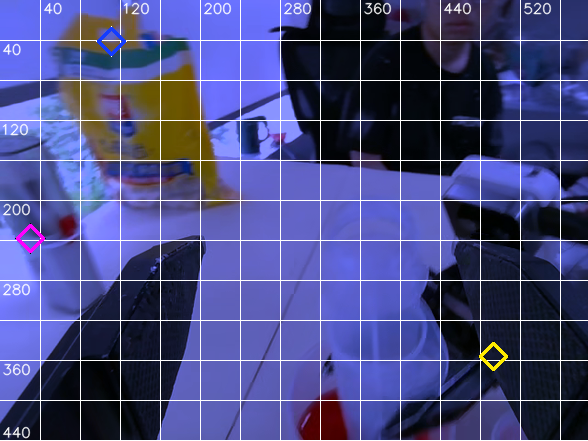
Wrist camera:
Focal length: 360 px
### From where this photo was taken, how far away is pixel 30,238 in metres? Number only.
0.352

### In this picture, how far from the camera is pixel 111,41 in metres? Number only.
0.456

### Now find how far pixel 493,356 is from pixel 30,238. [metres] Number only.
0.408

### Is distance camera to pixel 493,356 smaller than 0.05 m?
no

